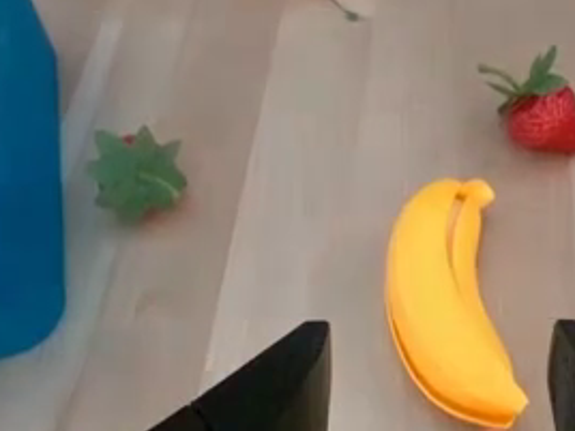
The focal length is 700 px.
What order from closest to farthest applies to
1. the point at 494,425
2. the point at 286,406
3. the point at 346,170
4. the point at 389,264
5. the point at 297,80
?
the point at 286,406
the point at 494,425
the point at 389,264
the point at 346,170
the point at 297,80

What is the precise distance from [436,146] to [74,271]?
0.529ft

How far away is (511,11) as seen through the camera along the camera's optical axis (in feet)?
1.09

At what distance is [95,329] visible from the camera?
0.28m

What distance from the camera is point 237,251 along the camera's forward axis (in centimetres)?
28.9

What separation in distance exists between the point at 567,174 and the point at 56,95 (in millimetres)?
242

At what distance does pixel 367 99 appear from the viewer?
0.32m

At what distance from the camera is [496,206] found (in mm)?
279

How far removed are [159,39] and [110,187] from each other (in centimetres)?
10.5

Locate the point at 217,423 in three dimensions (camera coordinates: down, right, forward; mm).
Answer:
(21, -7, 72)

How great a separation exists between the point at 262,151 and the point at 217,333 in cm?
8.7

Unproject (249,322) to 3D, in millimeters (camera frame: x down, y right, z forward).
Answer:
(41, -14, 272)

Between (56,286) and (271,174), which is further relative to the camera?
(271,174)

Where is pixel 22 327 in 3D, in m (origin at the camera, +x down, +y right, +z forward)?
(0.041, -0.095, 0.264)

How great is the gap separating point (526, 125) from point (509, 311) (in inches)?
3.11

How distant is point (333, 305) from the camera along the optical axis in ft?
0.88

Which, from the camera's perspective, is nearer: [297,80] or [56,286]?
[56,286]

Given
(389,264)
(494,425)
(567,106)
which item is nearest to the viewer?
(494,425)

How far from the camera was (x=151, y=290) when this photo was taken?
287 millimetres

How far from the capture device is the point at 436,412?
0.24 metres

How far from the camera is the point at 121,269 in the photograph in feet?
0.97

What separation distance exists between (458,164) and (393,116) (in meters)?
0.04

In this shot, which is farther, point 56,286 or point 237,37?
point 237,37
